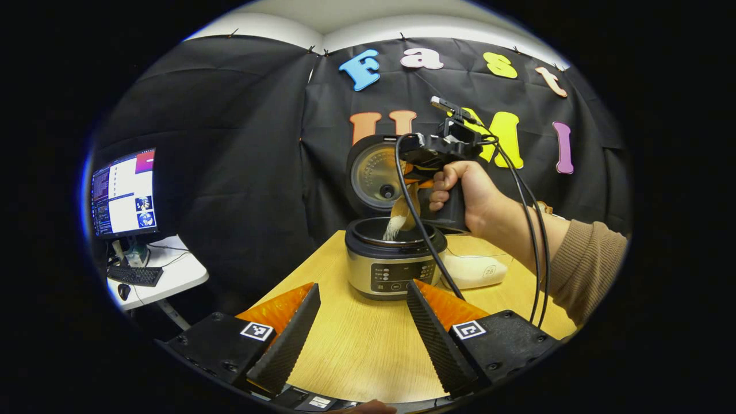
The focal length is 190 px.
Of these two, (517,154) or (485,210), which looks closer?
(485,210)

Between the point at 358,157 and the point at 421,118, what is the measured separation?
1.555 feet

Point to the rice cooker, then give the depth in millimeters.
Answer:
(394, 261), 281 millimeters

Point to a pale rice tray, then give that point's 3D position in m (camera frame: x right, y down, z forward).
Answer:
[477,270], at (0.236, 0.149, 0.318)

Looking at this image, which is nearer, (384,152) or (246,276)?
(384,152)

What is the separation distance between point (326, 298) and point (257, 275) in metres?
0.652

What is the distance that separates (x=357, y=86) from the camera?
2.445 feet

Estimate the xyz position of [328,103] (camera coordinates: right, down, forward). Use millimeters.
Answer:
(-204, -629, 794)

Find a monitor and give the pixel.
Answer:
(123, 192)

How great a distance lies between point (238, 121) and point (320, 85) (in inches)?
20.15

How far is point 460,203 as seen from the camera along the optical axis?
20.8 cm

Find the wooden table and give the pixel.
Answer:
(368,351)

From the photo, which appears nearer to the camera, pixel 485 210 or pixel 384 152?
pixel 485 210

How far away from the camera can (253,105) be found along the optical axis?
610mm

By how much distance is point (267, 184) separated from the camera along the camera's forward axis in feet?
2.474

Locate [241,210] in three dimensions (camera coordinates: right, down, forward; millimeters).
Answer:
(-566, 8, 681)

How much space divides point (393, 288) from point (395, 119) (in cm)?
75.2

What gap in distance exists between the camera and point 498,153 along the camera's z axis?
571 mm

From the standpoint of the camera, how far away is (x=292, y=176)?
0.840 meters

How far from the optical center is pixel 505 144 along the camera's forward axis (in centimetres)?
54.3

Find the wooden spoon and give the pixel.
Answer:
[402, 213]

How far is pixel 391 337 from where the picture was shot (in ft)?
0.725
